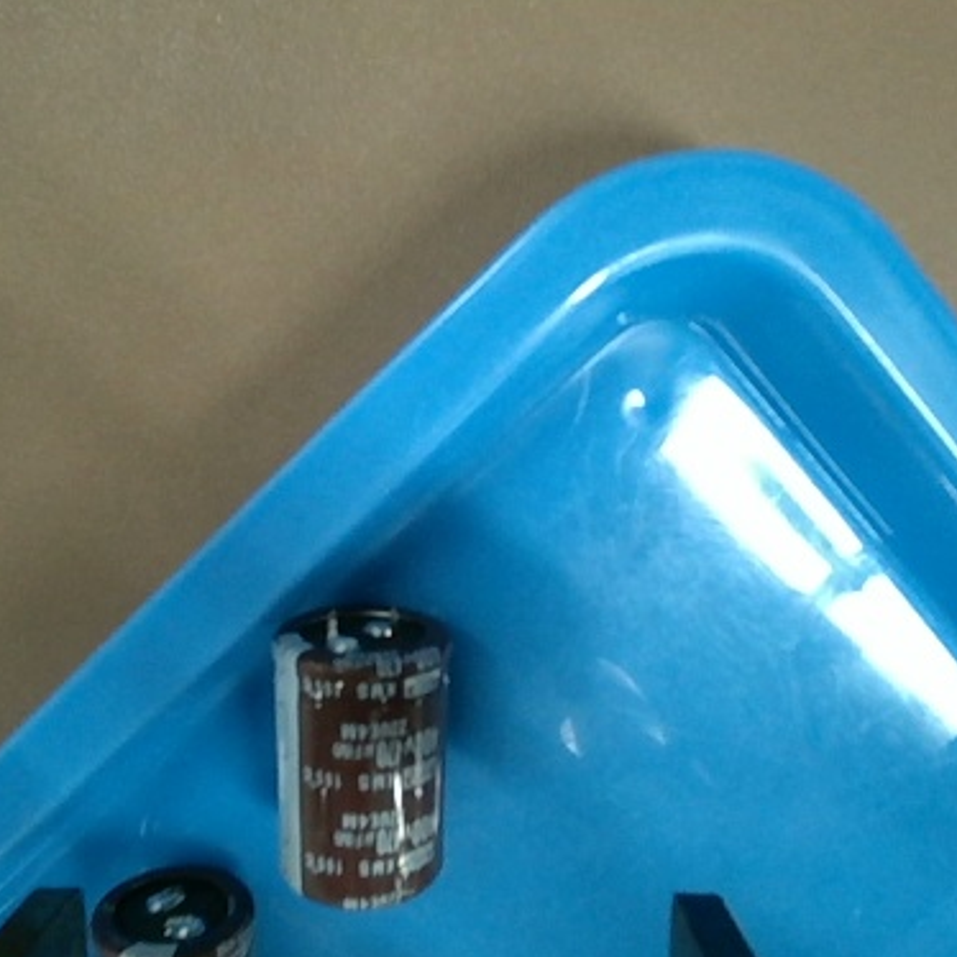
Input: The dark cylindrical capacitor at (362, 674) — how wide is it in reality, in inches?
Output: Roughly 1.1 in.
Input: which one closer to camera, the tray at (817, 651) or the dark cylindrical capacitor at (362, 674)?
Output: The dark cylindrical capacitor.
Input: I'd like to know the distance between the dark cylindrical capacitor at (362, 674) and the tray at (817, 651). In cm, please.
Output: Roughly 8.8 cm.
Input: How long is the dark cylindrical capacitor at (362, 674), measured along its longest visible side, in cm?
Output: Roughly 5.0 cm.
